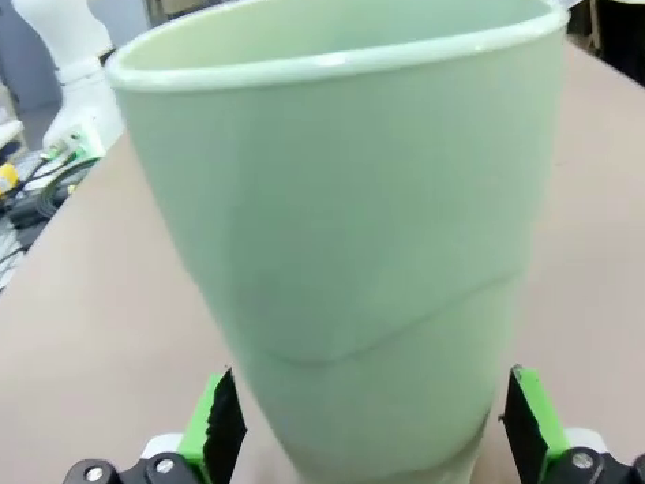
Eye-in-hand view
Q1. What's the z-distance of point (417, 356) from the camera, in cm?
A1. The depth is 8.4 centimetres.

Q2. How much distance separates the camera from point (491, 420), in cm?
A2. The depth is 18.2 centimetres.

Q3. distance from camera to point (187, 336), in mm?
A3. Looks like 250 millimetres.

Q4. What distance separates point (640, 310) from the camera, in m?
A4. I'd estimate 0.210 metres.

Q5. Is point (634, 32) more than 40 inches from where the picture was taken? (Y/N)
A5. Y

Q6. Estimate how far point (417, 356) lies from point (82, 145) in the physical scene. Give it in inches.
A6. About 33.4 inches, straight-line.

